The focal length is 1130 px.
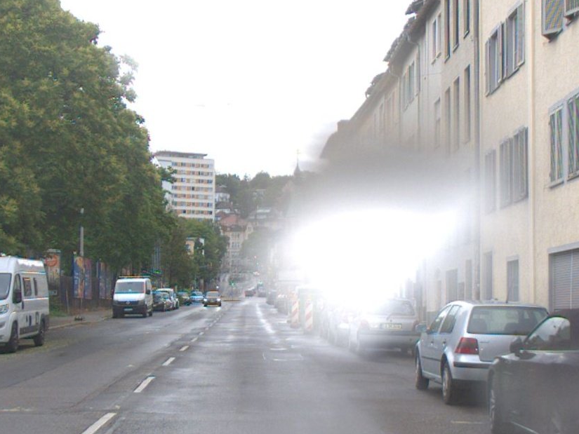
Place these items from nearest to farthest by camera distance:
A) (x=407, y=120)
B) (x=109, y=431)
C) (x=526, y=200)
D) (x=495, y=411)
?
(x=109, y=431) < (x=495, y=411) < (x=526, y=200) < (x=407, y=120)

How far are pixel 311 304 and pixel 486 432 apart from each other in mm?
31212

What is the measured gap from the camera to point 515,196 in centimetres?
3239

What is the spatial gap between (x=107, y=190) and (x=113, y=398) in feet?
77.2

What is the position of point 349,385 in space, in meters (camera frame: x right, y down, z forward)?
(0.96, 2.57, 17.93)

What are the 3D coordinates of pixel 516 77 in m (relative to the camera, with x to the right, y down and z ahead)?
(6.40, -3.75, 32.45)

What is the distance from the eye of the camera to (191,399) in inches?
633

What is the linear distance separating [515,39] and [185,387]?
19.2 meters

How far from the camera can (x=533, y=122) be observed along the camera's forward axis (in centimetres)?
3026

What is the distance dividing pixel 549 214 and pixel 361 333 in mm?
5526

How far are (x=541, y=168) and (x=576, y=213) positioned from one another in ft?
10.9

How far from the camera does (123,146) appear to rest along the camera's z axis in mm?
39682

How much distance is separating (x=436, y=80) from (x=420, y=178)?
19.3ft

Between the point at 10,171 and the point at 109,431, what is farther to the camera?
the point at 10,171

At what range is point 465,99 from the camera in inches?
1522

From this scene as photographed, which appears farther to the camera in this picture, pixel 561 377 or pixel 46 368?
pixel 46 368

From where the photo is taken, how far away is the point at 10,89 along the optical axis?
114 feet

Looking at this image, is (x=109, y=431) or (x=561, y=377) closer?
(x=561, y=377)

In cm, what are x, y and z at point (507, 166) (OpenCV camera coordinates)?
(635, -139, 3338)

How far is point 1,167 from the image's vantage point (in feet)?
110

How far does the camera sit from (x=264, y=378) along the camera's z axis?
62.7ft

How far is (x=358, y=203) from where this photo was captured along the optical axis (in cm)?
7707

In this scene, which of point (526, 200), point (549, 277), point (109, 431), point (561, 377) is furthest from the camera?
point (526, 200)
